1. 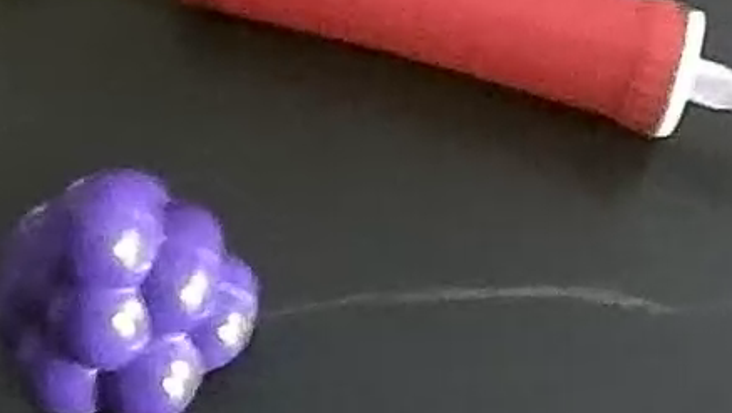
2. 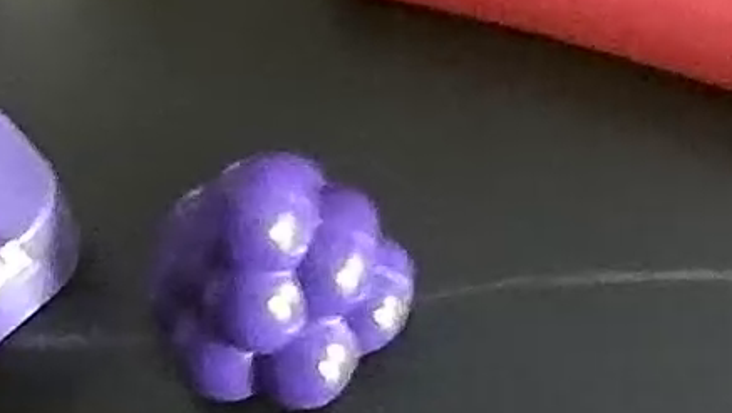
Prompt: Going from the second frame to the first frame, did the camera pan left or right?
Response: right

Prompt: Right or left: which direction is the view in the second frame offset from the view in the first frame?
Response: left

